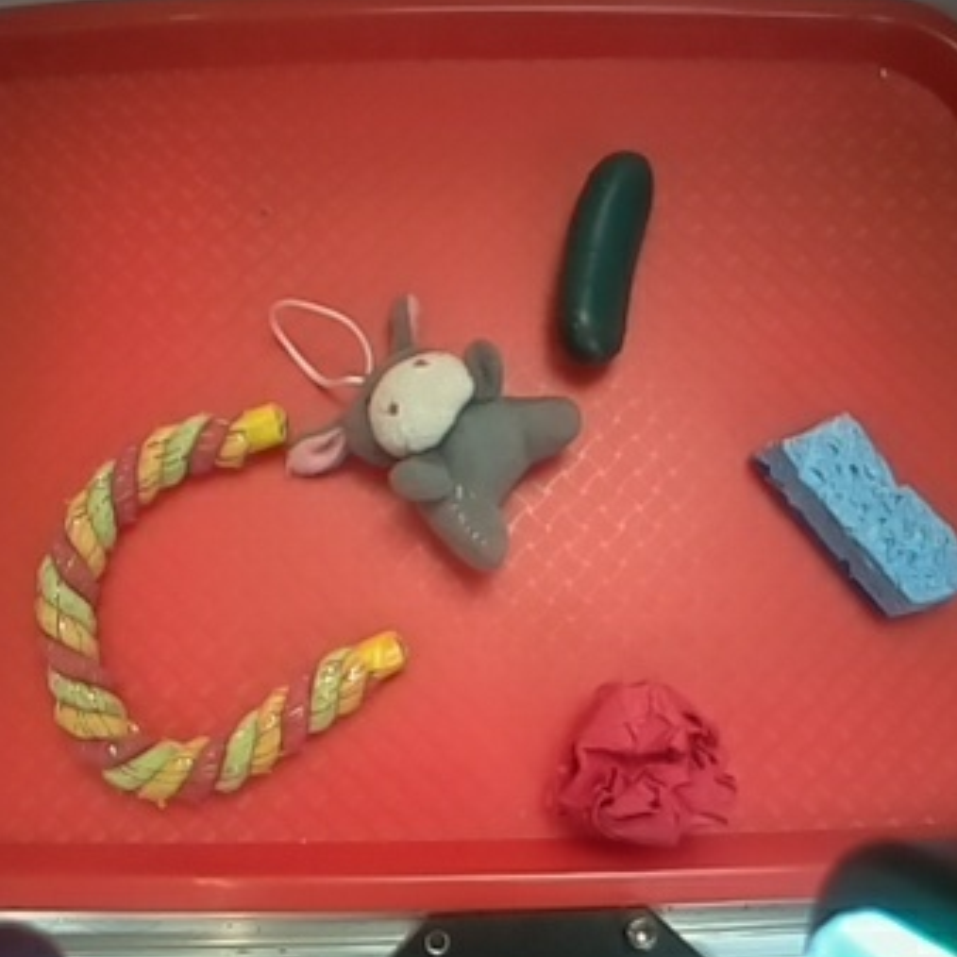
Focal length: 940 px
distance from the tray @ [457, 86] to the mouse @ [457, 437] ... 142 mm.
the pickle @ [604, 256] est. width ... 24 mm.
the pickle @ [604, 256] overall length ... 72 mm.
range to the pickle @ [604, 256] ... 295 mm.
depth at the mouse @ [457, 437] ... 278 mm.
